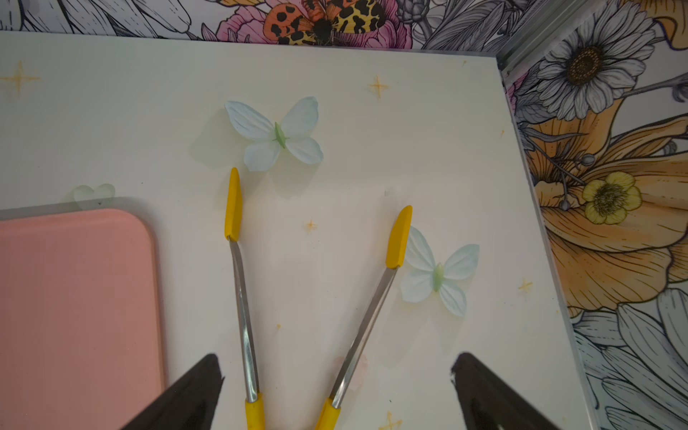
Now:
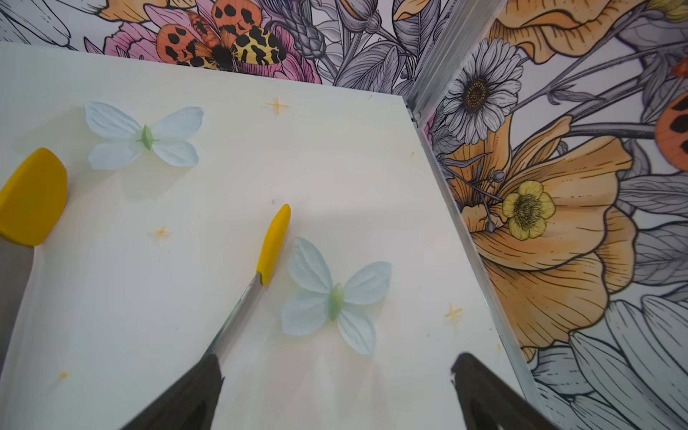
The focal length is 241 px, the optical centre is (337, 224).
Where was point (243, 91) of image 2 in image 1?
[345, 71]
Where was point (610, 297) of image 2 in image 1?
[668, 284]
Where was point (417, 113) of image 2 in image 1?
[506, 73]
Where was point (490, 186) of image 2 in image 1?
[575, 167]
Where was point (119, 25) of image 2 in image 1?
[236, 9]
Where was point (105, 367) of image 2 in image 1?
[301, 321]
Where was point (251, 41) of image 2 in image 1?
[354, 12]
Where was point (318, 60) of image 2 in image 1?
[416, 24]
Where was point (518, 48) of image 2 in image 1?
[655, 23]
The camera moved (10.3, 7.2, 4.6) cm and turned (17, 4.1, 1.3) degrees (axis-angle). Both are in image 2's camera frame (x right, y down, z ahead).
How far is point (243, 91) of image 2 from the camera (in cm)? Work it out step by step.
Match in image 1: (345, 71)
Lens distortion: small, but non-square pixels can throw off triangulation
Estimated depth ~ 30.7 cm
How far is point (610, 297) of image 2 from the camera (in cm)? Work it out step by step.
Match in image 1: (668, 284)
Lens distortion: small
Corrected for the turn = (668, 284) rotated by (-17, -4.1, -1.3) degrees = (658, 350)
Shift in y = 350 - 297 = 53 px
Pixels from centre = 350 - 224 = 126 px
Depth = (focal length * move down - pixels from centre * move ahead) / shift = (241 * 7.2 - 126 * 4.6) / 53 = (1735.2 - 579.6) / 53 = 1155.6 / 53 = 21.8 cm
